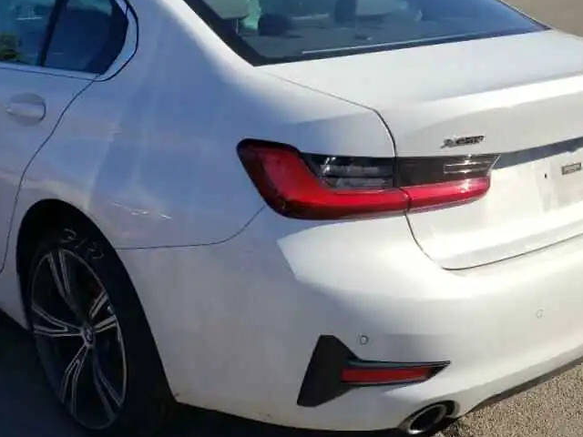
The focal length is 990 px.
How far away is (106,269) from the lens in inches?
116

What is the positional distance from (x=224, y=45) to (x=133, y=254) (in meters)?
0.65

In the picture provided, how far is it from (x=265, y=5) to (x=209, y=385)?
4.04ft

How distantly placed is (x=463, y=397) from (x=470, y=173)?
581 millimetres

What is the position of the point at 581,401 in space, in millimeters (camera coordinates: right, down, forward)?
(1022, 650, 3597)

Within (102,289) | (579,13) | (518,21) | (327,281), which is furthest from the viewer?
(579,13)

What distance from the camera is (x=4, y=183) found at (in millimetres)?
3339

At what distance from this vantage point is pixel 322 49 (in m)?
2.96

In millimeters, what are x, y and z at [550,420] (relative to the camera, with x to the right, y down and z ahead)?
(884, 692, 3475)

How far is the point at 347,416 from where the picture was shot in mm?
2596

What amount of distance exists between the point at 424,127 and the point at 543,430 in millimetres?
1428

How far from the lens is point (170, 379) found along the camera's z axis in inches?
112

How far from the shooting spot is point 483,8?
362 centimetres

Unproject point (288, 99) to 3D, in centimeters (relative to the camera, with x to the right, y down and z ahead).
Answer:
(-1, -30, 254)

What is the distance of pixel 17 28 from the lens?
357cm

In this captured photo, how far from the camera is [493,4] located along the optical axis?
12.2 ft

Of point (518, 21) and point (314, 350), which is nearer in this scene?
point (314, 350)

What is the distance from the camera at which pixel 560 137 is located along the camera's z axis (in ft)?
8.97

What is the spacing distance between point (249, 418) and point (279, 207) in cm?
68

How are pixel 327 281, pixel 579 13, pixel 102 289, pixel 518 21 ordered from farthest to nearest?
pixel 579 13, pixel 518 21, pixel 102 289, pixel 327 281

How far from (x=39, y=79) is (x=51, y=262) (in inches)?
24.3

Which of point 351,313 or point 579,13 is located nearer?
point 351,313

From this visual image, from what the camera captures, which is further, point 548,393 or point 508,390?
point 548,393
